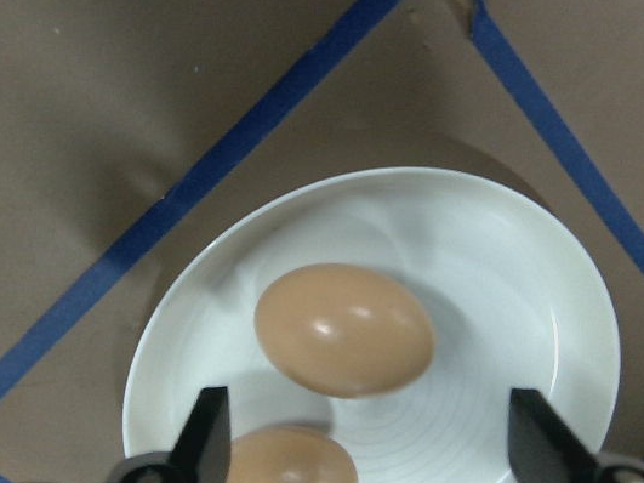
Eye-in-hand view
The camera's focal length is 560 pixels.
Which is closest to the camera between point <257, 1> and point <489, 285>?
Point <257, 1>.
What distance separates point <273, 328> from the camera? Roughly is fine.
Approximately 8 in.
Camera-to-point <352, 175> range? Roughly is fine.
Approximately 7 in.
